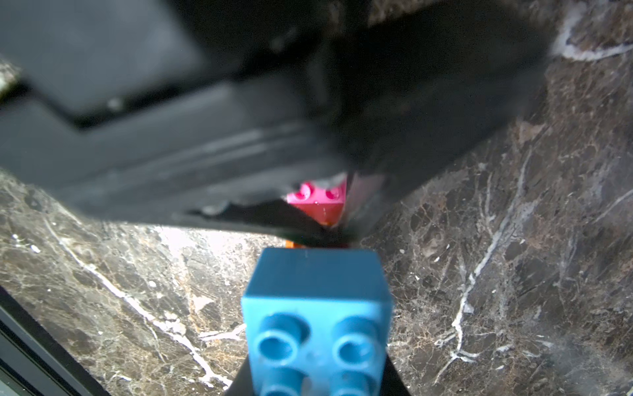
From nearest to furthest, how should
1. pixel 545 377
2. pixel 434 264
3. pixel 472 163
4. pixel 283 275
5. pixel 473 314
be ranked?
pixel 283 275 → pixel 472 163 → pixel 434 264 → pixel 473 314 → pixel 545 377

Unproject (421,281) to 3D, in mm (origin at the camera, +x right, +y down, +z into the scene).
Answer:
(86, 58, 177)

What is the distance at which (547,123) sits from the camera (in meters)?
0.132

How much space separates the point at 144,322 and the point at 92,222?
0.085m

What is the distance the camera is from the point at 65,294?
0.162 metres

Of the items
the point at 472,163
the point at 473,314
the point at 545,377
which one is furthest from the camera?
the point at 545,377

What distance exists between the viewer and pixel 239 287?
16.8 centimetres

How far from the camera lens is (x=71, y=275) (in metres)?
0.155

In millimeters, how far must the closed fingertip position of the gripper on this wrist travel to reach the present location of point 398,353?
164

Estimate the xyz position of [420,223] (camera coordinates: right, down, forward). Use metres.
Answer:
(0.074, 0.013, 0.155)

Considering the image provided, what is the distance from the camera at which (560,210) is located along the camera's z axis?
0.516 ft

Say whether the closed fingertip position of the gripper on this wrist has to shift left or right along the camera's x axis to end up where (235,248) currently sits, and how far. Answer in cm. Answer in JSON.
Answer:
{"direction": "left", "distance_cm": 5.4}

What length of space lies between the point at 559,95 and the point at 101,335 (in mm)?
354

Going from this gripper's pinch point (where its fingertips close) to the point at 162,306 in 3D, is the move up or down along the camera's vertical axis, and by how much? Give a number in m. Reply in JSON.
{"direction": "down", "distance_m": 0.023}

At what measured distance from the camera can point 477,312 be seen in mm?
195

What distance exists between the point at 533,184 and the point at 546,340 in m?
0.175

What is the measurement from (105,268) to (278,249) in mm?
166

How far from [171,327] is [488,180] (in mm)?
257

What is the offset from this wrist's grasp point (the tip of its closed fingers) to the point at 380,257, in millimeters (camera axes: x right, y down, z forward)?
(49, -13, 70)

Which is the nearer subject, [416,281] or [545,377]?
[416,281]

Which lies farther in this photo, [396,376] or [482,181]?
[482,181]

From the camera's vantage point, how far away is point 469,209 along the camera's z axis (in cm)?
15.3

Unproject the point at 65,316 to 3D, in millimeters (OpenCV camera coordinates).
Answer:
(-191, 81, 170)

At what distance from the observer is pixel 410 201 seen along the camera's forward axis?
0.485 ft

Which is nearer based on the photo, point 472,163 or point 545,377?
point 472,163

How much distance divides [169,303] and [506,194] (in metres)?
0.254

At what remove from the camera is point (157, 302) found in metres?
0.170
